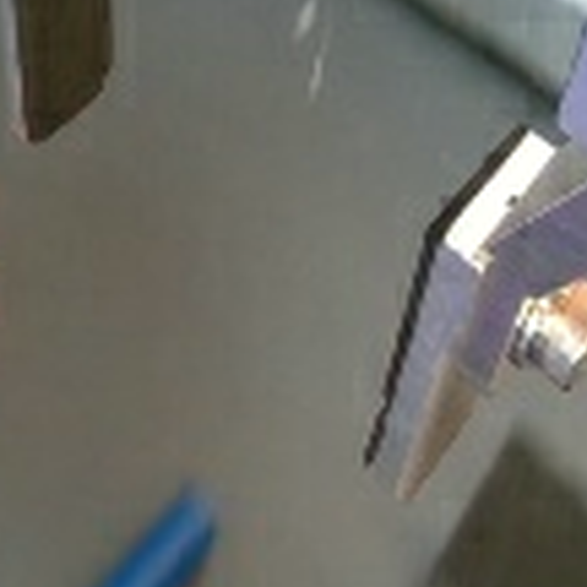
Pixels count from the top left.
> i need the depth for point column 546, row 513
24.1cm.
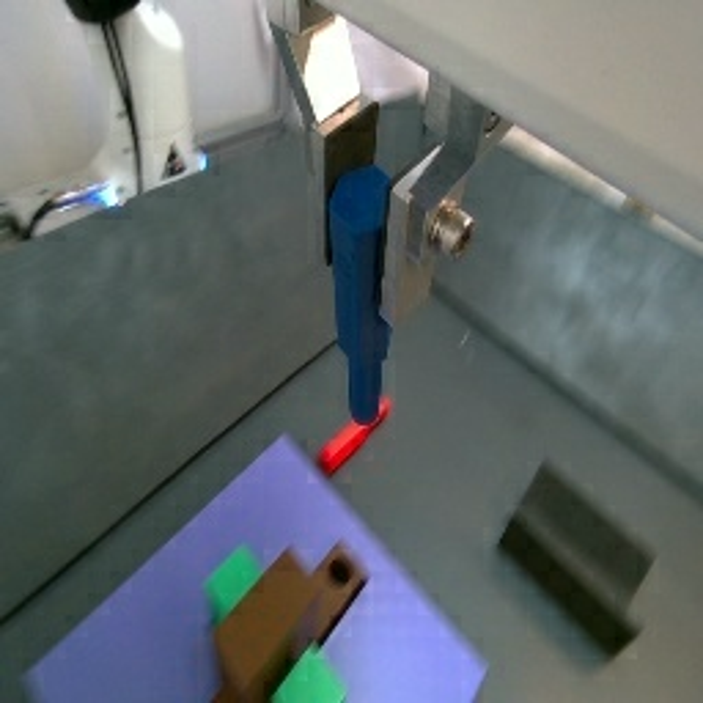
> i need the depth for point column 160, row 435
43.2cm.
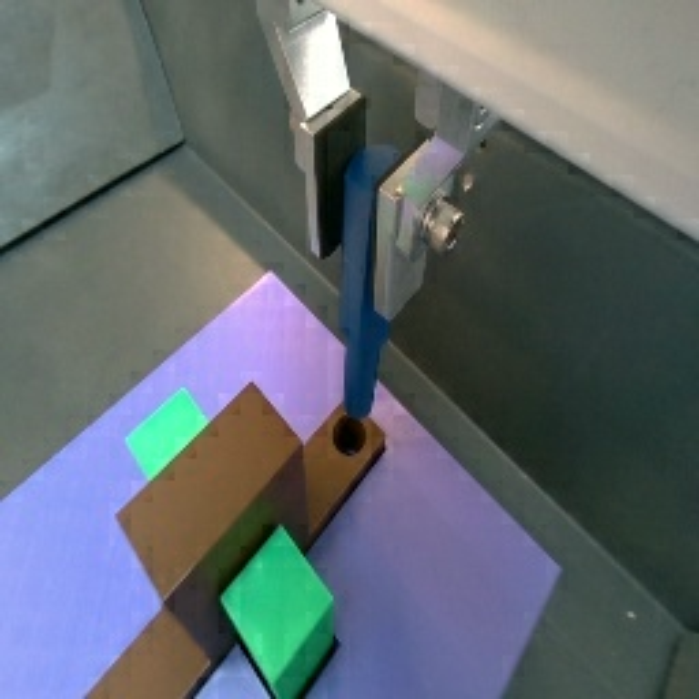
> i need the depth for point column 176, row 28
42.2cm.
